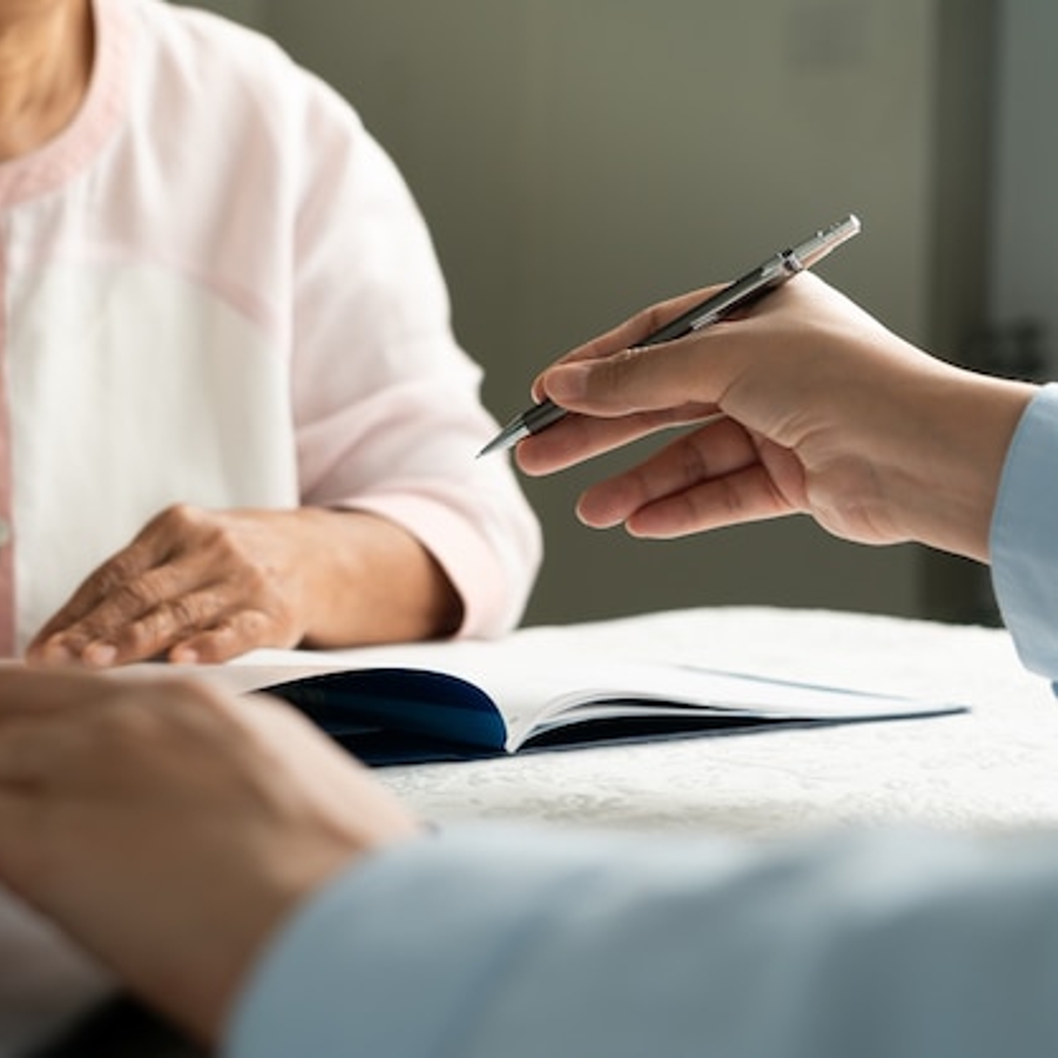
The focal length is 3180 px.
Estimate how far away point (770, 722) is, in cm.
96.9
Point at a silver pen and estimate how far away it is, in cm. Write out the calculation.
Location: (699, 315)
Opposite edges: (477, 456), (856, 218)
Size in pixels = √((856 − 477)² + (456 − 218)²) = 448 px
Real size ≈ 13.6 cm
Distance = focal length × real size ÷ size in pixels = 3180 × 13.6 ÷ 448 = 96.5 cm
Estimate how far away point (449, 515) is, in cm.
126.5
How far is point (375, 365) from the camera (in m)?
1.324
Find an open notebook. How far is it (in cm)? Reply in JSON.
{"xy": [358, 699], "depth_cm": 92.0}
